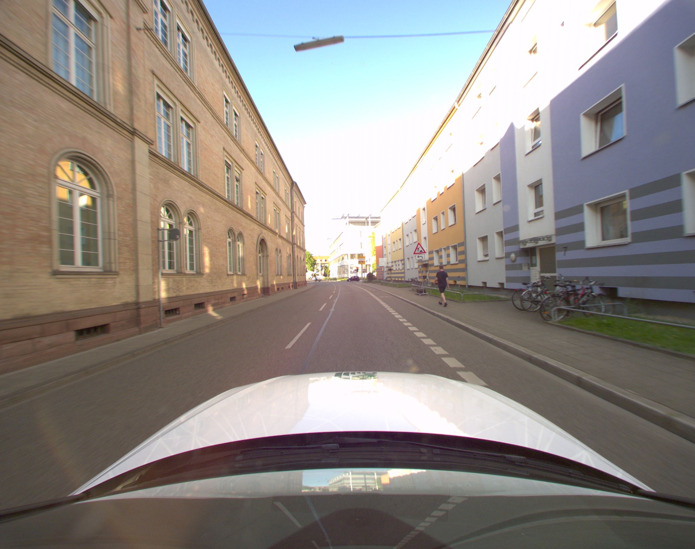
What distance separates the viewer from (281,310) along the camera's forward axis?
12.4m

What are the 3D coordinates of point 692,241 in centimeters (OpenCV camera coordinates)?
(721, -65, 551)

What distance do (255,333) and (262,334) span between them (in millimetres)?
517

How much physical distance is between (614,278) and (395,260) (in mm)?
29964

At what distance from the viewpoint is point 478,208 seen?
49.6 feet

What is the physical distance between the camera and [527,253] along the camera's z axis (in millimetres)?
11265

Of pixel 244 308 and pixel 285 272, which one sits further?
pixel 285 272

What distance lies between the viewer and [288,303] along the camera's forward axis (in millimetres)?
15484

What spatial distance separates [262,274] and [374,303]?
12.5m

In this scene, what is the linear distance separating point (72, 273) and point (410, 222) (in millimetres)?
27728

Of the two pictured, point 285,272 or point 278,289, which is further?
point 285,272

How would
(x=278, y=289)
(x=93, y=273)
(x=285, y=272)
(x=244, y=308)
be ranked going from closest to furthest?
(x=93, y=273)
(x=244, y=308)
(x=278, y=289)
(x=285, y=272)

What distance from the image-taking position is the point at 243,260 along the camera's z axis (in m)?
17.2

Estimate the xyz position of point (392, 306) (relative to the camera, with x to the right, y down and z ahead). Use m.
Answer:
(1.89, 1.56, 12.21)

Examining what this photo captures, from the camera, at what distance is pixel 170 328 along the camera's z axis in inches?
331

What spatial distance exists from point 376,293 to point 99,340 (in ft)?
53.0

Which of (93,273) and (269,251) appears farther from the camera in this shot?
(269,251)

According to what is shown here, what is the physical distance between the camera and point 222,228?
1412 centimetres

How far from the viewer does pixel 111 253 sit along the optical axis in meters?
6.94

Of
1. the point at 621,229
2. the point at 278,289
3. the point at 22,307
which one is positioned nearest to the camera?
the point at 22,307

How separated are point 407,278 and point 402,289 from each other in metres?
8.70

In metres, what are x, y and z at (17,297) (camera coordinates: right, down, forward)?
(-6.23, 0.45, 4.83)

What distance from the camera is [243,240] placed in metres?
17.2
